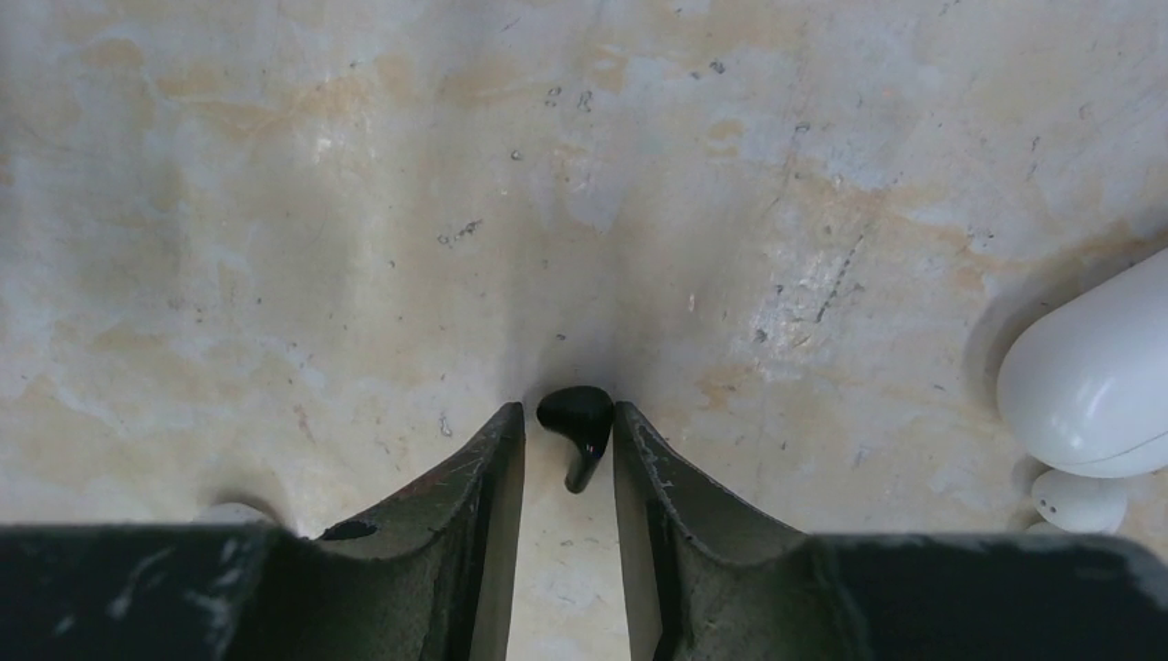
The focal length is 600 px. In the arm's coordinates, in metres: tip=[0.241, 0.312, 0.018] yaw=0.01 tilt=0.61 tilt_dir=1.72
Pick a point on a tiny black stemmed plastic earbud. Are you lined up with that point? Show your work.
Tiny black stemmed plastic earbud: at (573, 412)
Going straight down, the gripper lands at: (568, 416)
Gap right in the picture ≈ 0.002 m
Gap up in the picture ≈ 0.001 m
Picture right, in the arm's axes = (cos(yaw), sin(yaw)) = (cos(0.01), sin(0.01)) = (1.000, 0.010)
Picture up, in the arm's axes = (-sin(yaw), cos(yaw)) = (-0.010, 1.000)
Move = gap right * picture right + gap up * picture up = 0.002 * (1.000, 0.010) + 0.001 * (-0.010, 1.000) = (0.002, 0.001) m
Goal = tip + move = (0.241, 0.312) + (0.002, 0.001) = (0.243, 0.313) m
Distance to move = sqrt(0.002^2 + 0.001^2) = 0.002 m
Lined up (within 0.02 m)? 0.002 < 0.02, so yes
